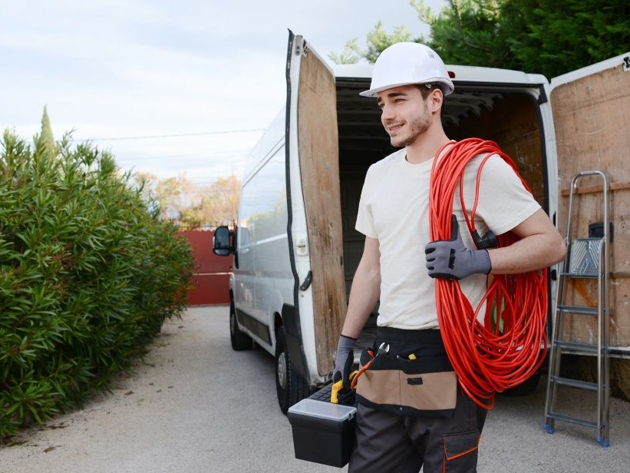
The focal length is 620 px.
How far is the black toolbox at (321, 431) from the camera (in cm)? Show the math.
Edges: (329, 384), (328, 466)
Physical size ≈ 24.5 cm
Size in pixels = sqrt((329 - 328)^2 + (466 - 384)^2) = 82 px
Distance from the camera = focal length * physical size / size in pixels = 620 * 24.5 / 82 = 185.2 cm
